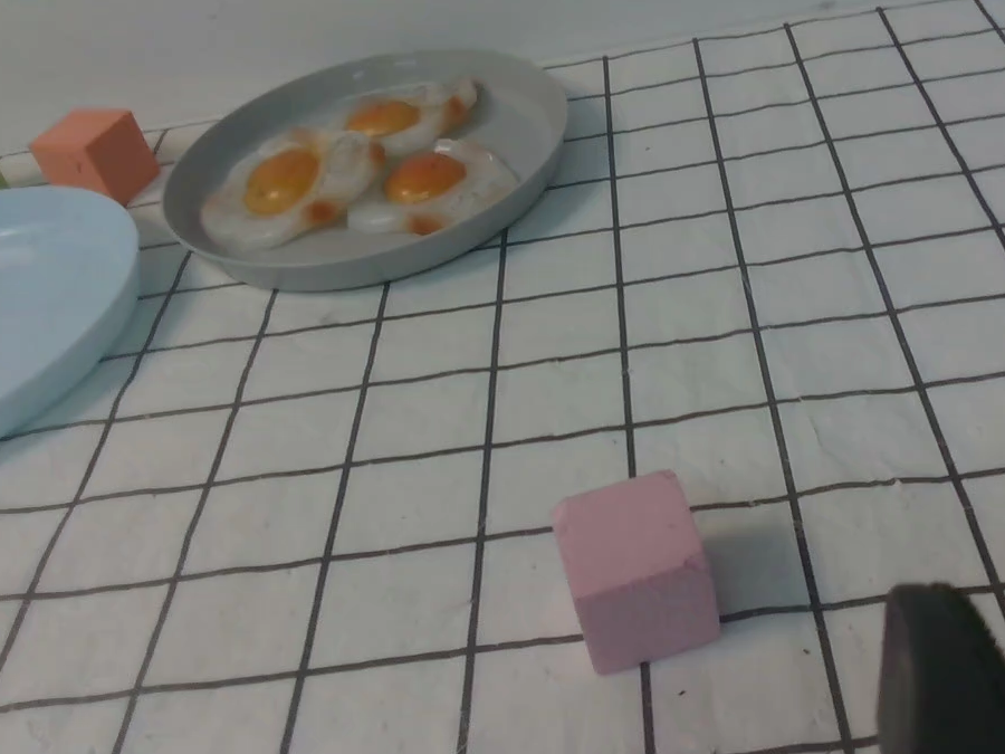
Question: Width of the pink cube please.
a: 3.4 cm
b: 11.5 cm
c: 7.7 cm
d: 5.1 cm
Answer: a: 3.4 cm

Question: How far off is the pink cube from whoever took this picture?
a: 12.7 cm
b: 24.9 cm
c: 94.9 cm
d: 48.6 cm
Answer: b: 24.9 cm

